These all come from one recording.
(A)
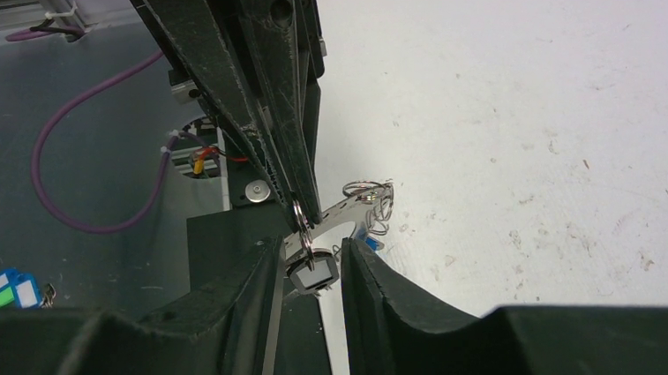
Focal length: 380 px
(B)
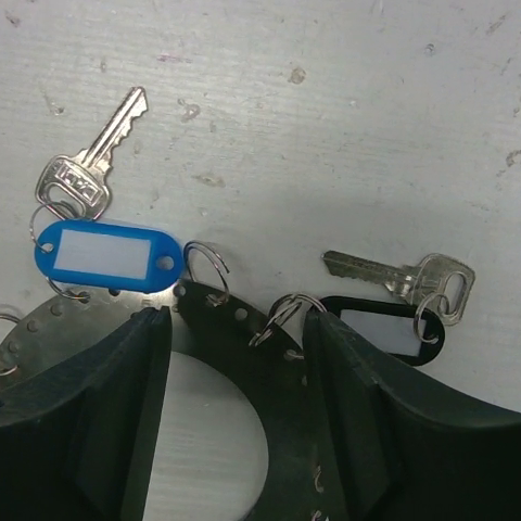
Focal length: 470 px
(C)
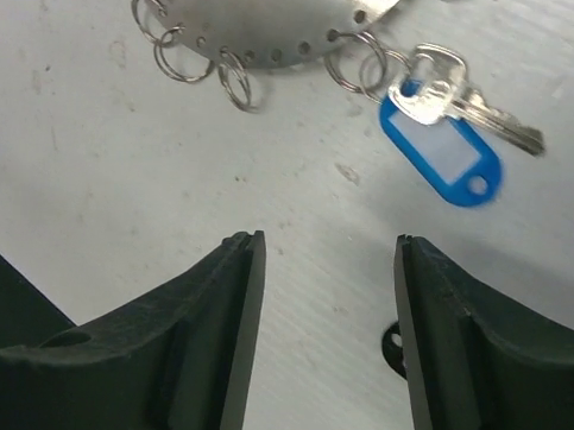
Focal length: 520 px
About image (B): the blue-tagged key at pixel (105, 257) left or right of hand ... left
